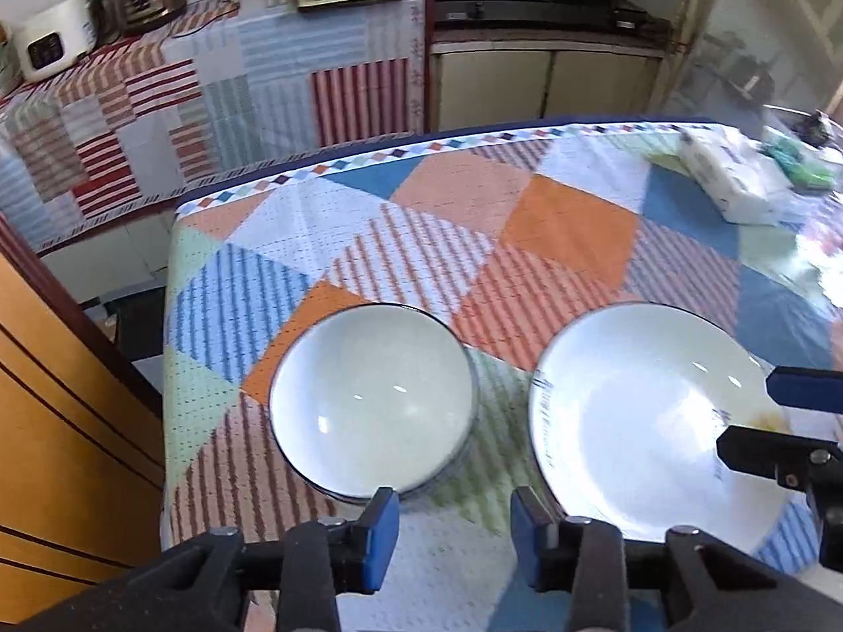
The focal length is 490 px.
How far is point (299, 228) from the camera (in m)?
0.457
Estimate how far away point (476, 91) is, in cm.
118.8
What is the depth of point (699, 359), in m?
0.346
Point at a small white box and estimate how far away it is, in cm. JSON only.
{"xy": [745, 184], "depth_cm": 45.4}
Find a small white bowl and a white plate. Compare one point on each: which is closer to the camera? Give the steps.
Small white bowl: pixel (371, 403), depth ≈ 30.4 cm
White plate: pixel (635, 392), depth ≈ 34.4 cm
Compare the depths: 30.4 < 34.4
Closer to the camera: small white bowl
